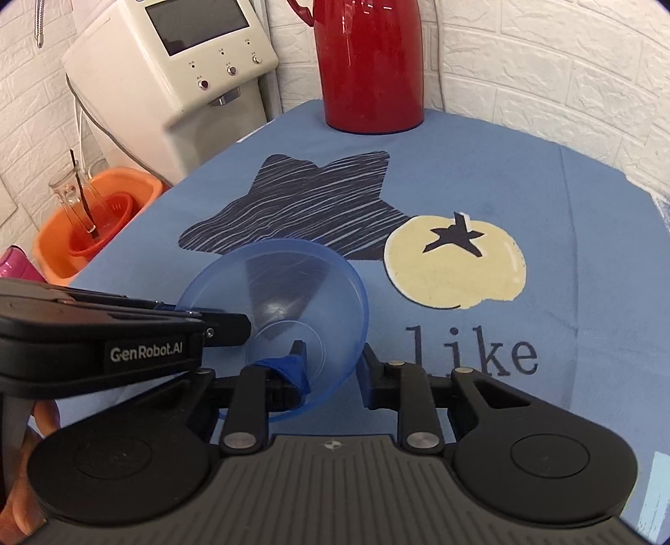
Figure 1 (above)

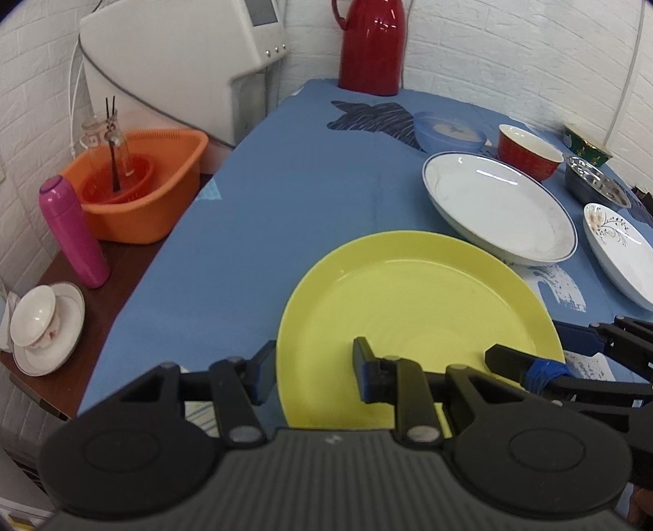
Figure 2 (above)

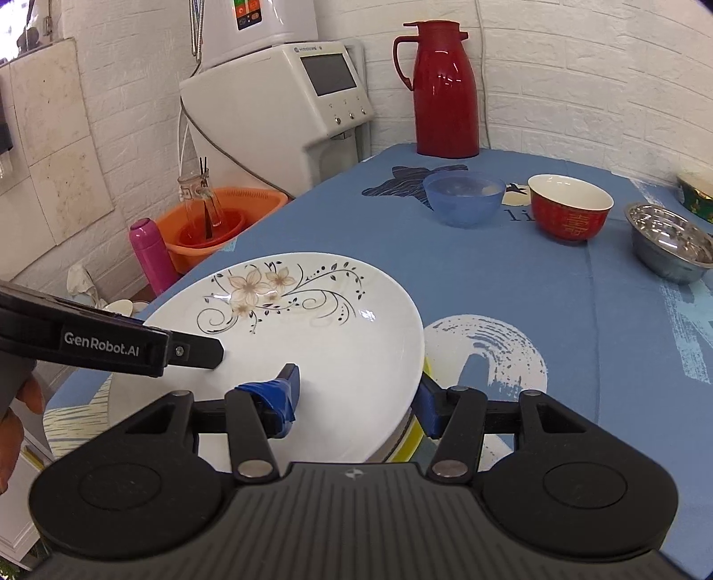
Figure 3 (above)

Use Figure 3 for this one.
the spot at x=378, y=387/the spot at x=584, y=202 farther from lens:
spot at x=584, y=202
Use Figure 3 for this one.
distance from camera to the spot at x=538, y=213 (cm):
31.8
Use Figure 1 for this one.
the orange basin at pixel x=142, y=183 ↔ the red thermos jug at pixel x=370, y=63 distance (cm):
46.4
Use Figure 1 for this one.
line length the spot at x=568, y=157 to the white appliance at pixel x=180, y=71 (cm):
51.3
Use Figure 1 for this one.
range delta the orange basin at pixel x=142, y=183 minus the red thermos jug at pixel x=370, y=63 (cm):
20.8
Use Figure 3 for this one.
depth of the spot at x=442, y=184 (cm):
39.3
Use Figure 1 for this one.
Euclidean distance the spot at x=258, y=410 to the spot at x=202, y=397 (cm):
1.8
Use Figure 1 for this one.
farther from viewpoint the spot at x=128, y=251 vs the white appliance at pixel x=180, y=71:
white appliance at pixel x=180, y=71
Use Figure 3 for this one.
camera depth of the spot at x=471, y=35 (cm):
51.6
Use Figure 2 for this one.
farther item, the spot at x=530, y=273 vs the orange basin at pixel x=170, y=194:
orange basin at pixel x=170, y=194
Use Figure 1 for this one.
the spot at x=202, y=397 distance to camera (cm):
7.4
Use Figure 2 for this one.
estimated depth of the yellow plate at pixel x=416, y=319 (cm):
17.7
